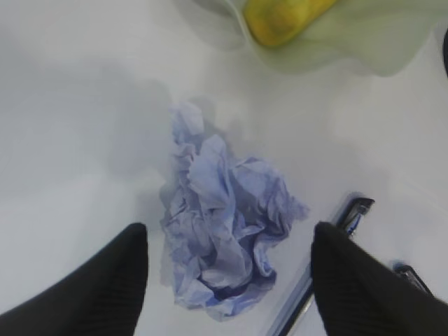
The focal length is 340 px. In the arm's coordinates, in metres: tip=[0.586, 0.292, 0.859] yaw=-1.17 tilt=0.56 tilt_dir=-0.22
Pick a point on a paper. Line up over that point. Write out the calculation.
Paper: at (227, 239)
Where the gripper would land: (182, 223)
Offset right in the image ≈ 0.011 m
Offset up in the image ≈ -0.002 m
Image right, in the arm's axes = (cos(yaw), sin(yaw)) = (cos(-1.17), sin(-1.17)) = (0.390, -0.921)
Image up, in the arm's axes = (-sin(yaw), cos(yaw)) = (0.921, 0.390)
Move = offset right · image right + offset up · image up = 0.011 · (0.390, -0.921) + (-0.002) · (0.921, 0.390) = (0.002, -0.011) m
New position = tip + move = (0.586, 0.292) + (0.002, -0.011) = (0.588, 0.281) m
Length of the move = √(0.002² + (-0.011)²) = 0.011 m
Lined up to begin with (within 0.02 m)? 0.011 < 0.02, so yes
